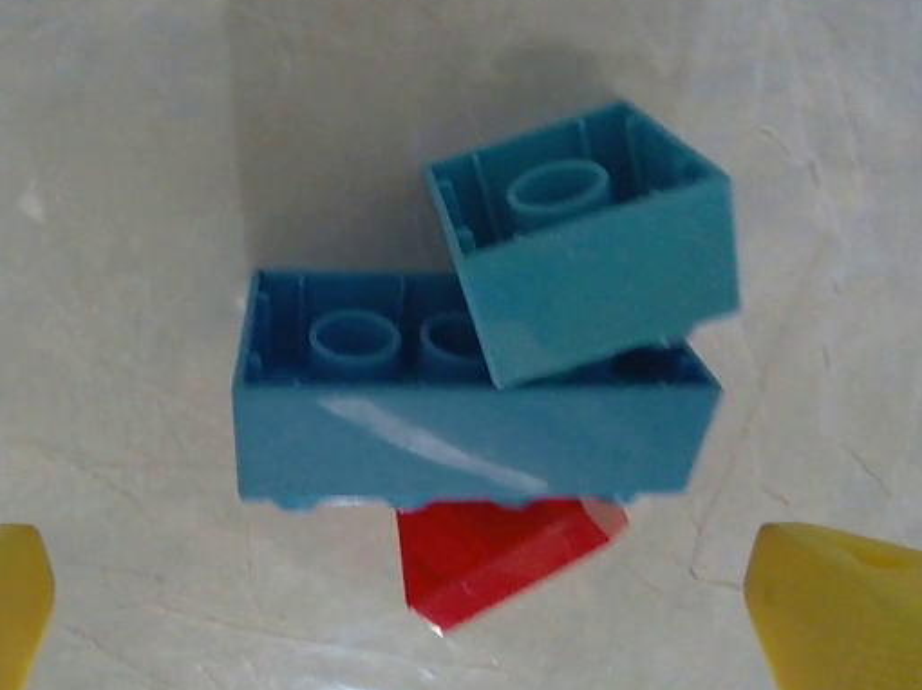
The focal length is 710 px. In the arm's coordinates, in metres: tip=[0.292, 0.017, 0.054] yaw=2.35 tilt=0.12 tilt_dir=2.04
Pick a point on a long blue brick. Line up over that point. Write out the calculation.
Long blue brick: at (476, 409)
Going straight down, the gripper lands at: (392, 521)
Gap right in the image ≈ 0.010 m
Gap up in the image ≈ 0.019 m
Image right, in the arm's axes = (cos(yaw), sin(yaw)) = (cos(2.35), sin(2.35)) = (-0.703, 0.711)
Image up, in the arm's axes = (-sin(yaw), cos(yaw)) = (-0.711, -0.703)
Move = gap right × image right + gap up × image up = 0.010 × (-0.703, 0.711) + 0.019 × (-0.711, -0.703) = (-0.021, -0.006) m
Target = tip + move = (0.292, 0.017) + (-0.021, -0.006) = (0.271, 0.011) m
Length of the move = √((-0.021)² + (-0.006)²) = 0.022 m
Lined up to begin with (within 0.02 m)? 0.022 ≥ 0.02, so no
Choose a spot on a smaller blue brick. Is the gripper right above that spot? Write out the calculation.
Smaller blue brick: at (584, 237)
Going straight down, the gripper lands at: (392, 521)
Gap right in the image ≈ 0.022 m
Gap up in the image ≈ 0.042 m
Image right, in the arm's axes = (cos(yaw), sin(yaw)) = (cos(2.35), sin(2.35)) = (-0.703, 0.711)
Image up, in the arm's axes = (-sin(yaw), cos(yaw)) = (-0.711, -0.703)
Move = gap right × image right + gap up × image up = 0.022 × (-0.703, 0.711) + 0.042 × (-0.711, -0.703) = (-0.045, -0.014) m
Target = tip + move = (0.292, 0.017) + (-0.045, -0.014) = (0.247, 0.003) m
Length of the move = √((-0.045)² + (-0.014)²) = 0.047 m
Lined up (within 0.02 m)? 0.047 ≥ 0.02, so no
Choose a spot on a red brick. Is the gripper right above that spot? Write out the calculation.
Red brick: at (508, 553)
Going straight down, the gripper lands at: (392, 521)
Gap right in the image ≈ 0.017 m
Gap up in the image ≈ -0.010 m
Image right, in the arm's axes = (cos(yaw), sin(yaw)) = (cos(2.35), sin(2.35)) = (-0.703, 0.711)
Image up, in the arm's axes = (-sin(yaw), cos(yaw)) = (-0.711, -0.703)
Move = gap right × image right + gap up × image up = 0.017 × (-0.703, 0.711) + (-0.010) × (-0.711, -0.703) = (-0.005, 0.019) m
Target = tip + move = (0.292, 0.017) + (-0.005, 0.019) = (0.287, 0.036) m
Length of the move = √((-0.005)² + 0.019²) = 0.01965 m
Lined up (within 0.02 m)? 0.01965 < 0.02, so yes
